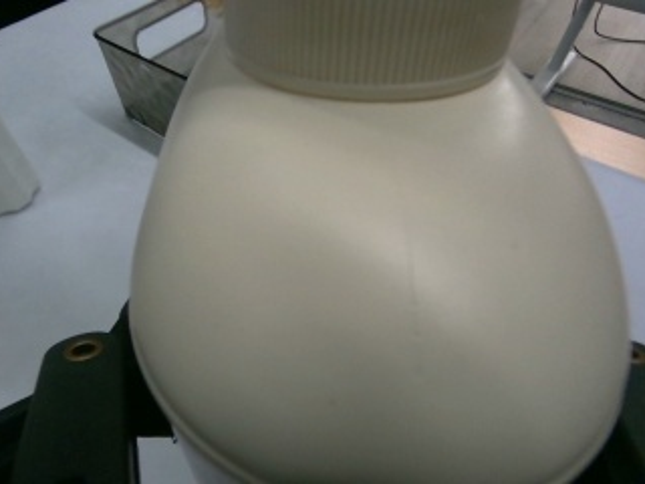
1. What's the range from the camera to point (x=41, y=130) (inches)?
14.3 in.
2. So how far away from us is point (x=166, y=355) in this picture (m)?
0.066 m.
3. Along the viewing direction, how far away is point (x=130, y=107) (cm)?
36.3 cm.
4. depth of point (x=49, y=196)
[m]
0.317 m.
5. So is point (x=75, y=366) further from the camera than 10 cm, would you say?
No.
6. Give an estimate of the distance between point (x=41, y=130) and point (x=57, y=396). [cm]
38.1 cm.
